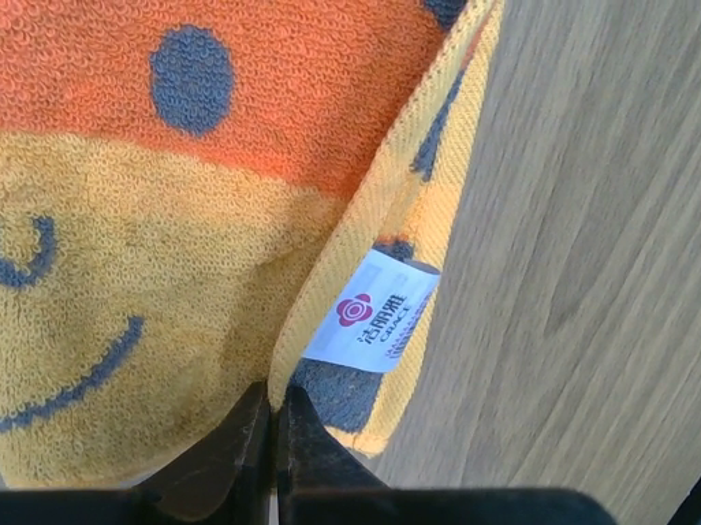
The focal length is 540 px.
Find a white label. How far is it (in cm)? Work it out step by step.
Location: (366, 331)
Opposite edges: (346, 366), (398, 262)
Size in the image = sqrt((398 - 346)^2 + (366 - 262)^2) = 116 px
Physical size ≈ 3.1 cm
Depth = focal length * physical size / size in the image = 540 * 3.1 / 116 = 14.4 cm
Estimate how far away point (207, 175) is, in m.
0.125
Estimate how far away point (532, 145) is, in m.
0.140
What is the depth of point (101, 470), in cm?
15.1
